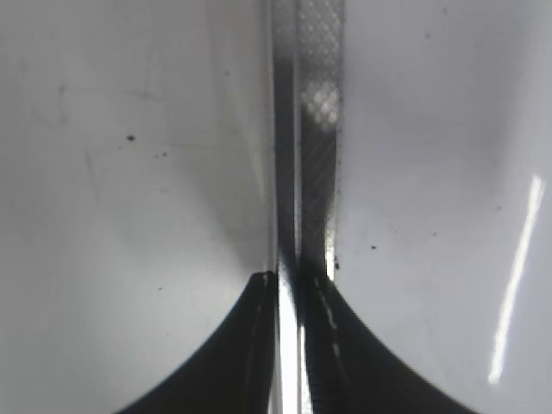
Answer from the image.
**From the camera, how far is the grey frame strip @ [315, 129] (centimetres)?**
10.3

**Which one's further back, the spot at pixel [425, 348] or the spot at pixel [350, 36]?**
spot at pixel [425, 348]

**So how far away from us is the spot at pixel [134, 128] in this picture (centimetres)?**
10.6

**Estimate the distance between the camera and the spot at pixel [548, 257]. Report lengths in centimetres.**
13.1

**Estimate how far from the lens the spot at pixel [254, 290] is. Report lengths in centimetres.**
10.4

